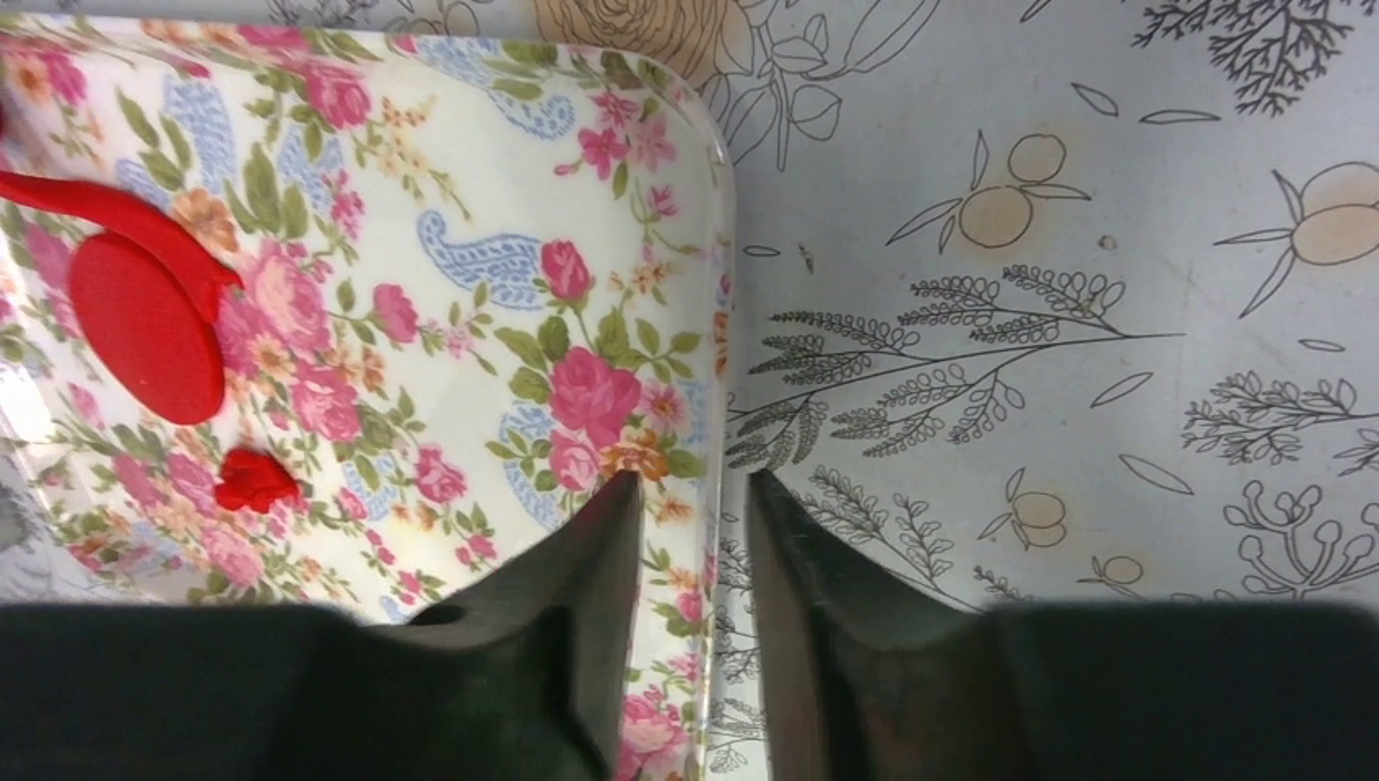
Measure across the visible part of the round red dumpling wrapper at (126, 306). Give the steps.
Physical span ≈ 6.2 cm
Edge pixels: (77, 249), (215, 410)
Span in pixels = √((215 − 77)² + (410 − 249)²) = 212 px
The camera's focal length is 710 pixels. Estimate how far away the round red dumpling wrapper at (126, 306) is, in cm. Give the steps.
Depth = focal length × physical span / span in pixels = 710 × 6.2 / 212 = 20.8 cm
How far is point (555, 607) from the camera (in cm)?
7.7
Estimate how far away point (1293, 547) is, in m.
0.13
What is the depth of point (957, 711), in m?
0.04
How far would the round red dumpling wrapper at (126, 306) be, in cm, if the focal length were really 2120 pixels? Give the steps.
Depth = focal length × physical span / span in pixels = 2120 × 6.2 / 212 = 62.0 cm
